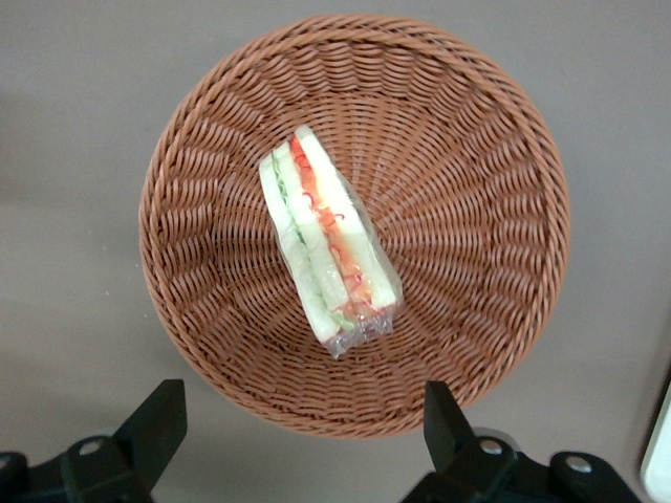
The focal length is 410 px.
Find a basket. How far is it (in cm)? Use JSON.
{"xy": [473, 209], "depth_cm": 31.0}
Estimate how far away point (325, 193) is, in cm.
24.2
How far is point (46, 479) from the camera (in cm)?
9.9
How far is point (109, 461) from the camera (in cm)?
9.9
